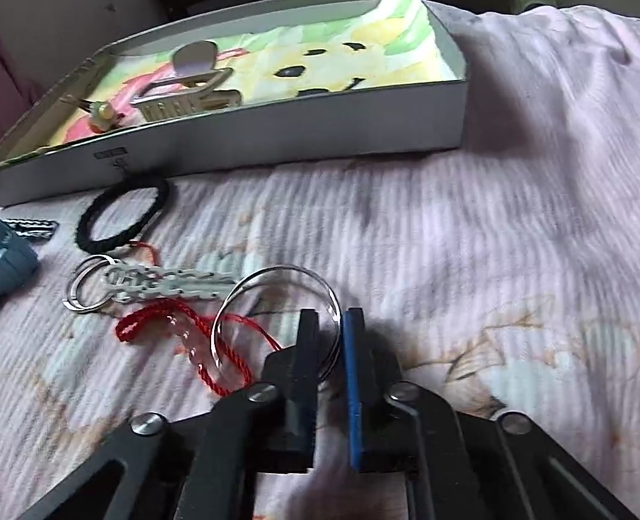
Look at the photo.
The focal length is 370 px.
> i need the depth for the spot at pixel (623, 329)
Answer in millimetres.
Roughly 93 mm from the viewpoint.
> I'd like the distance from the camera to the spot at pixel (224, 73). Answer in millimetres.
Maybe 176 mm.
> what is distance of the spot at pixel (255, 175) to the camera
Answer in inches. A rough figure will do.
It's 7 in away.
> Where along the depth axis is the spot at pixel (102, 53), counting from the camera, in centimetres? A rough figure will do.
Its depth is about 33 cm.
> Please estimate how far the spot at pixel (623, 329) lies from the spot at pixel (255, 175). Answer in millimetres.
Estimated: 169 mm.
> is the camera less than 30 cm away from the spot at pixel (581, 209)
yes
